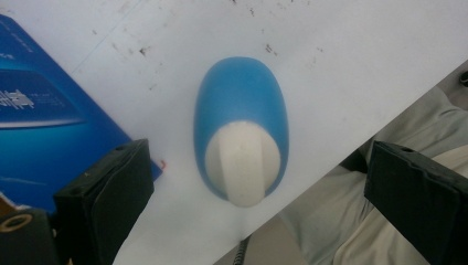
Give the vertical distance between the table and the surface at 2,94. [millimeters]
Roughly 106 mm
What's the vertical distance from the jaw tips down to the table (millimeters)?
Roughly 178 mm
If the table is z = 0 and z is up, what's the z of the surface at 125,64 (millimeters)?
Roughly 0 mm
